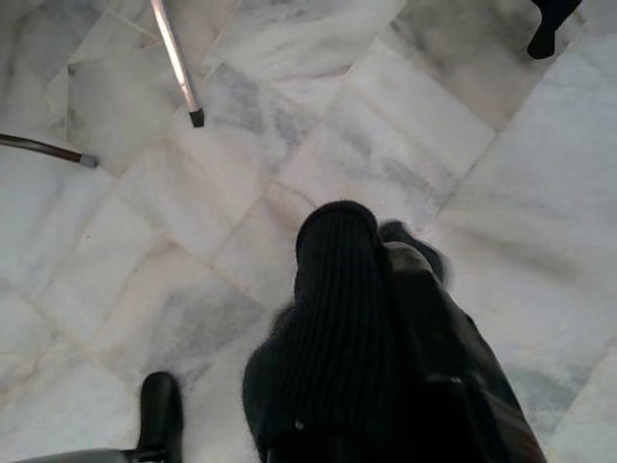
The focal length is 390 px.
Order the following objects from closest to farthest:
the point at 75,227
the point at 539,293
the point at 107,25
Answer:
the point at 539,293, the point at 75,227, the point at 107,25

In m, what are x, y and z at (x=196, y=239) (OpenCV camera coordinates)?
(-0.212, 0.026, 0.725)

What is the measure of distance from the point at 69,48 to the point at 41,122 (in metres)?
0.20

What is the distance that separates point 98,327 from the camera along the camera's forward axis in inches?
27.99

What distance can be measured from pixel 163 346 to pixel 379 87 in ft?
2.08

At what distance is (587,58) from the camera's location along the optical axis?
72.8cm

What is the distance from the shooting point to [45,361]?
2.336ft

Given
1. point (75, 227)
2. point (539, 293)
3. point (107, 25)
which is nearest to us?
point (539, 293)

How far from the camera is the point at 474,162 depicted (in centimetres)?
69.9

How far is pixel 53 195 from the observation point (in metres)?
0.80

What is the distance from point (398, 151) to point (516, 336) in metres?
0.37

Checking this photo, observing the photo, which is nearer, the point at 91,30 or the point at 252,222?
the point at 252,222

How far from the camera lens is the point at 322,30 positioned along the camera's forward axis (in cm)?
81.8

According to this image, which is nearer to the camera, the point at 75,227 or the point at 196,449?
the point at 196,449

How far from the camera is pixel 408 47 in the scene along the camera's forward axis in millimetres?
780

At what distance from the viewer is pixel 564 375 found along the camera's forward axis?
0.59m

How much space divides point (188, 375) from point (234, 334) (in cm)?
10.8

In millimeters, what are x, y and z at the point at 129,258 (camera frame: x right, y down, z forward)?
(-342, 63, 732)

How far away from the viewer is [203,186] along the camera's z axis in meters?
0.75

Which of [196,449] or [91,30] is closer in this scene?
[196,449]

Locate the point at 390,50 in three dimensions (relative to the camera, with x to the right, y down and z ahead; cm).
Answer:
(16.6, -35.6, 78.3)

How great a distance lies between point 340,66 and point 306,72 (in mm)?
72

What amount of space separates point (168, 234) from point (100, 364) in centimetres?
26.1
